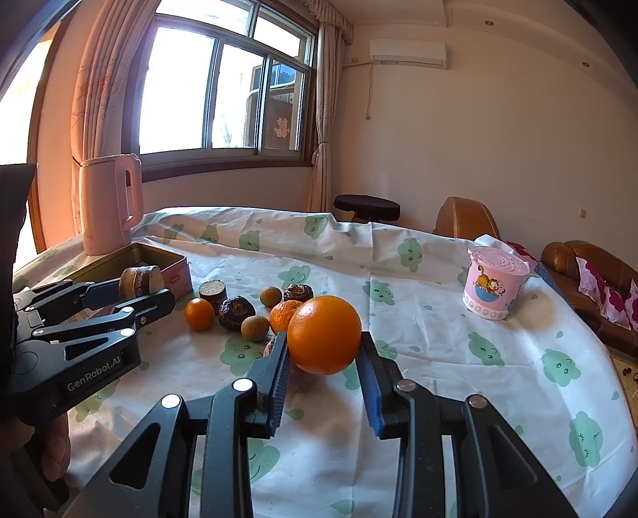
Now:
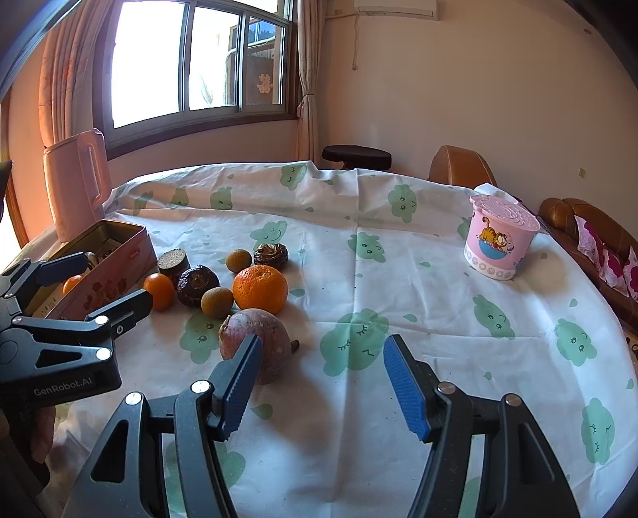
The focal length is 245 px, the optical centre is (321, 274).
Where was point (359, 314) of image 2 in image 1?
hidden
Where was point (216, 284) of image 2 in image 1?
[253, 313]
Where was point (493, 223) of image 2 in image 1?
[487, 270]
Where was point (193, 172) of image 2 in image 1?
[223, 212]
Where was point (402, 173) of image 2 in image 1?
[410, 225]
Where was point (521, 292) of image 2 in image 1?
[512, 329]
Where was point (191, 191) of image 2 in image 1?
[222, 229]
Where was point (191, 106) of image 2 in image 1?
[214, 144]
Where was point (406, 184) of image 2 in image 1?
[414, 237]
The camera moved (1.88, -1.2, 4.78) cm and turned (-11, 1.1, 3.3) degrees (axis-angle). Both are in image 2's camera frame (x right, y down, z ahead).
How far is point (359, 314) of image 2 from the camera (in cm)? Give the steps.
In image 1: hidden, so can't triangulate
Estimated depth ≈ 20.1 cm
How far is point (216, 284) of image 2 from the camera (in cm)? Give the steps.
In image 1: (253, 313)
Lens distortion: too large to triangulate
Estimated depth ≈ 21.0 cm
